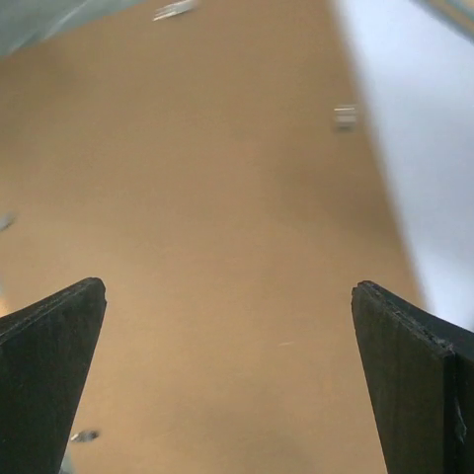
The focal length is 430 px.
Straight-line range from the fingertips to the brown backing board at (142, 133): 7.9 inches.
